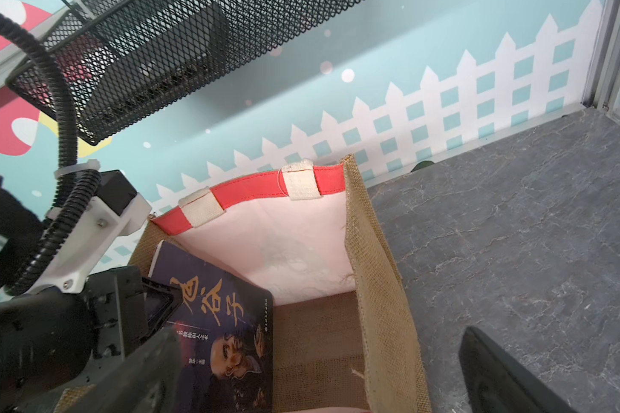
Prompt: From where this photo was taken, how far away is the canvas bag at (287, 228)? Answer in meters. Roughly is fine.
Response: Looks like 0.34 metres.

Prompt: gap between jaw tips and the dark blue book? Answer in meters. Roughly is fine.
Response: The fingertips are 0.27 metres from the dark blue book.

Prompt: Does reaching the canvas bag mean moving the hand left or right?
Response: Left for the canvas bag.

